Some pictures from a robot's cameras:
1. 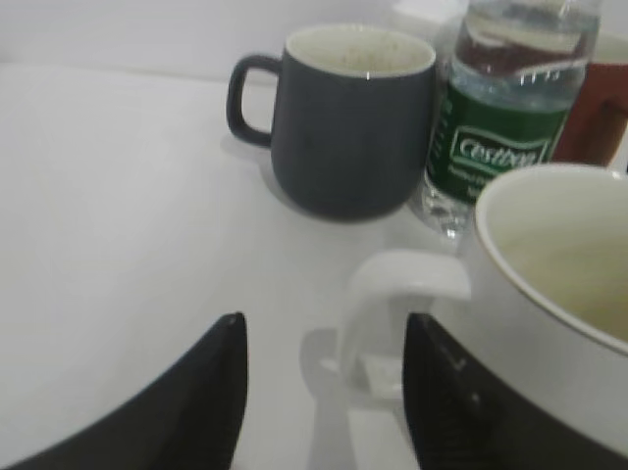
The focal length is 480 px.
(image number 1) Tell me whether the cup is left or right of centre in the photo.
right

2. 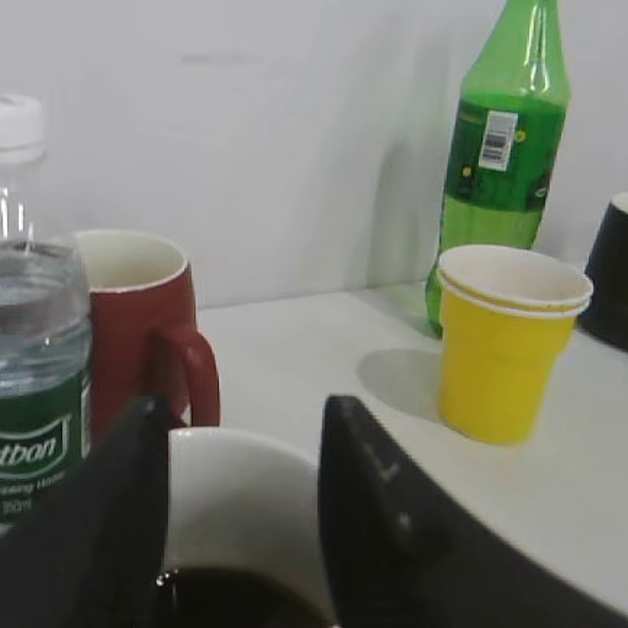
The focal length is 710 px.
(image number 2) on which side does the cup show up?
right

